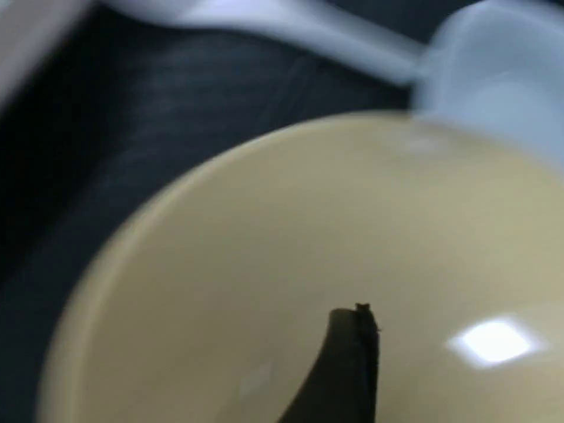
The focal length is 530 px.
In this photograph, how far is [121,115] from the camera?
228 millimetres

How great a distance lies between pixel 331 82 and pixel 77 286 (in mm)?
145

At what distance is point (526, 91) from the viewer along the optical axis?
271 mm

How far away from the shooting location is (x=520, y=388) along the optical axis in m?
0.255

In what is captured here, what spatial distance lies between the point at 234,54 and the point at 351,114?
0.061 m

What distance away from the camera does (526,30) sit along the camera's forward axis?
0.884 ft

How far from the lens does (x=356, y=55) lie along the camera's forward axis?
0.256 meters

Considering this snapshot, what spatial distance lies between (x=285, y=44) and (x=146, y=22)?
62 mm

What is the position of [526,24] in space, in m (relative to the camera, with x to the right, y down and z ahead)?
(0.126, -0.096, 0.269)

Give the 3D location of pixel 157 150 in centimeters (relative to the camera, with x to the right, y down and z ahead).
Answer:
(-5.3, -2.6, 23.0)

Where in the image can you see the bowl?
(342, 265)

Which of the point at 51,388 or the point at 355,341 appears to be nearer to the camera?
the point at 355,341

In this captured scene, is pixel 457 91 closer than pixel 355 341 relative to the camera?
No

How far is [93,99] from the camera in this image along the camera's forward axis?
22.6 centimetres

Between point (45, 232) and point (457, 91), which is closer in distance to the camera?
point (45, 232)

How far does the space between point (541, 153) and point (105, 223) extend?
0.217 m

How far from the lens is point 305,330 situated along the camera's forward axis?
0.787 feet

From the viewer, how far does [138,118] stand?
0.753ft
